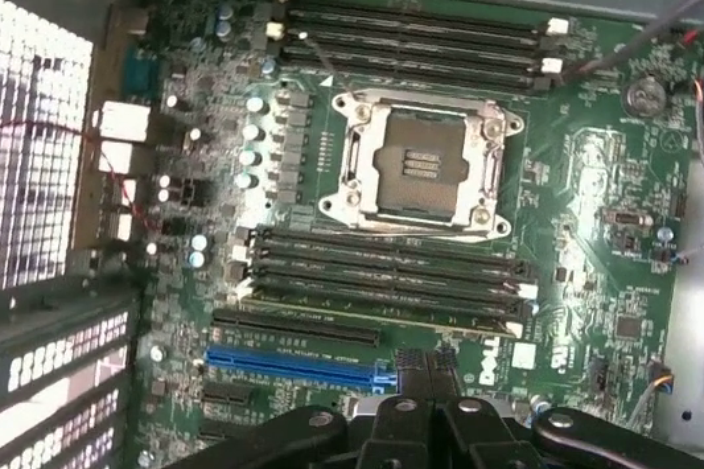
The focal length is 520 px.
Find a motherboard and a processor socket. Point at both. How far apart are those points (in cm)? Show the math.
Motherboard: at (391, 175), depth ~ 27.8 cm
Processor socket: at (422, 161), depth ~ 27.9 cm
Gap across the image ~ 1.8 cm
Depth gap = 27.9 - 27.8 = 0.1 cm
Total distance = sqrt(gap across the image**2 + depth gap**2) = sqrt(1.8**2 + 0.1**2) = 1.8 cm
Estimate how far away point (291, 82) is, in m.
0.282
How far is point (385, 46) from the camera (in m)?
0.278
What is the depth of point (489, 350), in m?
0.280
